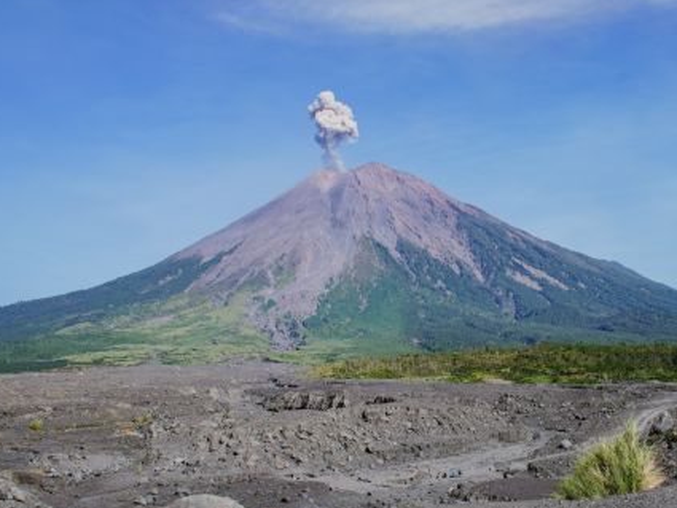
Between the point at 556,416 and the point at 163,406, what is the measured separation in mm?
20663

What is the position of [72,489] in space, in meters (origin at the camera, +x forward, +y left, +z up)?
(19.87, 6.78, -6.16)

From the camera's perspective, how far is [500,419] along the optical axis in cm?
3157

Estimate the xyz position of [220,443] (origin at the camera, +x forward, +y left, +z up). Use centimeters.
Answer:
(2511, 387, -642)

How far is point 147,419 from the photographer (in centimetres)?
3457

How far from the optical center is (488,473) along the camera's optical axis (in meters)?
21.4

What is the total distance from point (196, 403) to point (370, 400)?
973cm

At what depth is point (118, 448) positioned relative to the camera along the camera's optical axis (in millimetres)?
27089

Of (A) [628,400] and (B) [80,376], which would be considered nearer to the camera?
(A) [628,400]

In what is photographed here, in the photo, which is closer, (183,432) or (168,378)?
(183,432)

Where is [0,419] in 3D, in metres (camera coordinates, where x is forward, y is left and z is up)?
(35.10, 14.89, -7.56)

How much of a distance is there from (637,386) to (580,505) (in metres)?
39.1

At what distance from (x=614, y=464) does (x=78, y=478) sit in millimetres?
15460

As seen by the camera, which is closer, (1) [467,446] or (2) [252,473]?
(2) [252,473]

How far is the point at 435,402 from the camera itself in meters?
35.1

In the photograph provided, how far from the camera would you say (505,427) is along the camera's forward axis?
29.8 m

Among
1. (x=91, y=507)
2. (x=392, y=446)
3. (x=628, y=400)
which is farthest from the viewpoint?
(x=628, y=400)

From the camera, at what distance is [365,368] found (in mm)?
78856

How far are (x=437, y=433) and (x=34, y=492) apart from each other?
1452 centimetres

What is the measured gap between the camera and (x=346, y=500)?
18452 mm

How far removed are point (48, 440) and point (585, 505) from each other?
77.8ft

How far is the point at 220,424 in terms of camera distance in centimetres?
2902

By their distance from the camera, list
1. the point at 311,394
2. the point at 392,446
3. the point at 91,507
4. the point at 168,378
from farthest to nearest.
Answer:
the point at 168,378 → the point at 311,394 → the point at 392,446 → the point at 91,507
